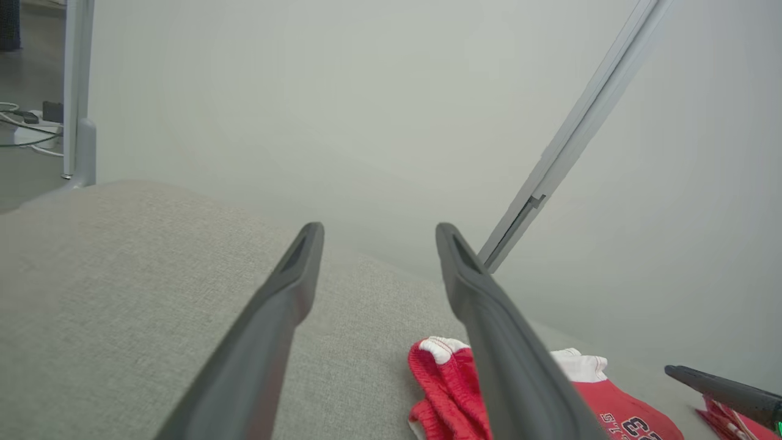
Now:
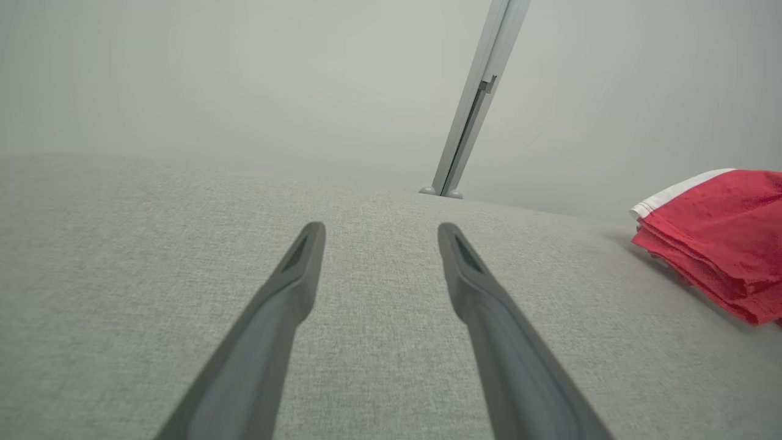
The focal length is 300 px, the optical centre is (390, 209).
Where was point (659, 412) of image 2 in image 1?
out of view
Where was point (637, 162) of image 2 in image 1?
[665, 301]
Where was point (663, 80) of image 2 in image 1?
[700, 233]
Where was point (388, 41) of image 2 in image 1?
[457, 149]
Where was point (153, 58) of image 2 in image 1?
[259, 116]
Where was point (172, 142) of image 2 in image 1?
[249, 183]
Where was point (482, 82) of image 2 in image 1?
[532, 197]
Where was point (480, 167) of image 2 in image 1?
[513, 270]
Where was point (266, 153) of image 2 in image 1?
[325, 212]
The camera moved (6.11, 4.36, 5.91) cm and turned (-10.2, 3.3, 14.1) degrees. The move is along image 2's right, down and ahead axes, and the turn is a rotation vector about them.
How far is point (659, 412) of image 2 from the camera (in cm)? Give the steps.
Match in image 1: out of view, so can't triangulate
Depth ≈ 17.9 cm
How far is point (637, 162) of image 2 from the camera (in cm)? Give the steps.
Match in image 1: (665, 301)
Lens distortion: too large to triangulate
Depth ≈ 71.5 cm
